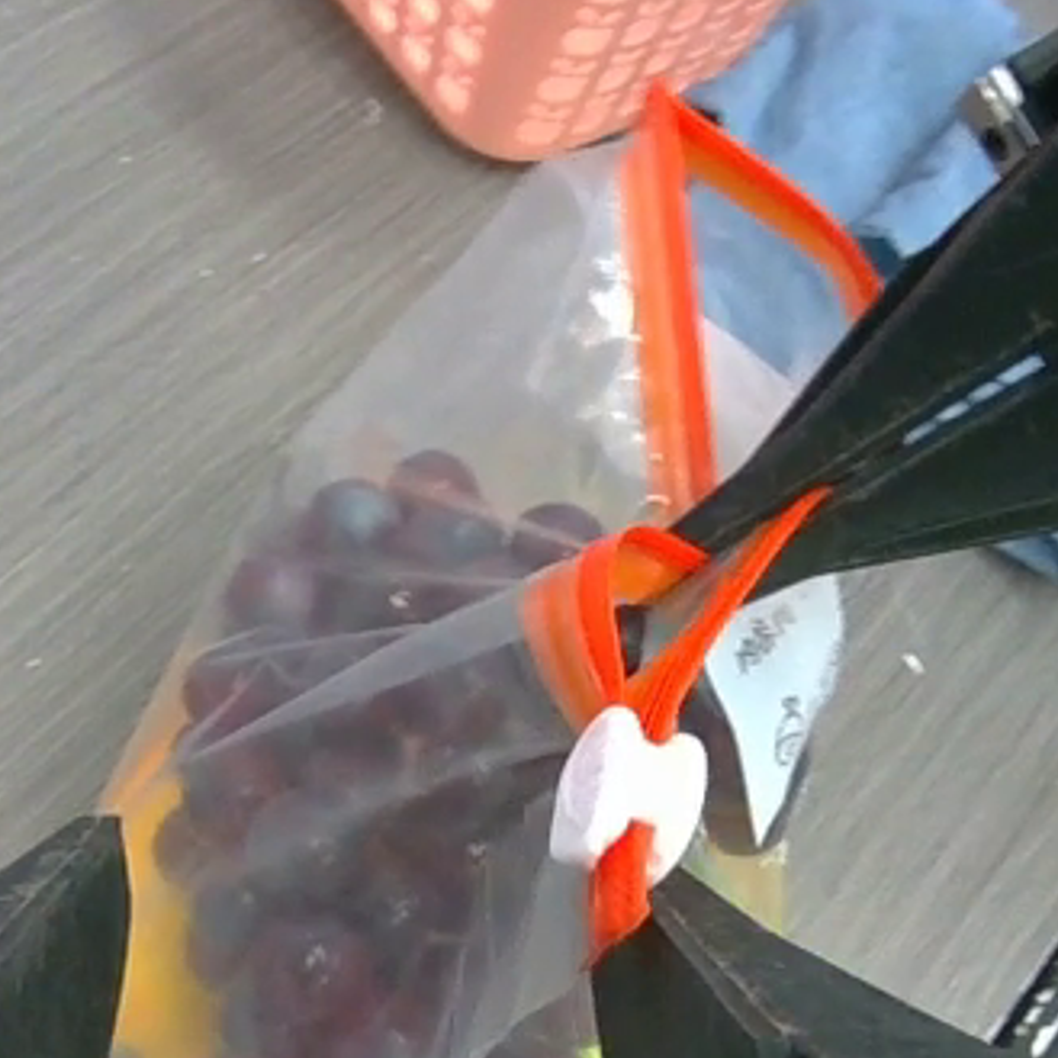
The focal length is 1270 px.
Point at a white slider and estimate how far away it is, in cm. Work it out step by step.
Pixel: (628, 792)
Edge pixels: (561, 772), (695, 826)
Size in the image = sqrt((695 - 561)**2 + (826 - 772)**2) = 144 px
True size ~ 1.5 cm
Depth = focal length * true size / size in the image = 1270 * 1.5 / 144 = 13.2 cm
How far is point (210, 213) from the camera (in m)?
0.468
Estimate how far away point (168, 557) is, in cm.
41.8
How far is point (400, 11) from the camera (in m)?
0.468
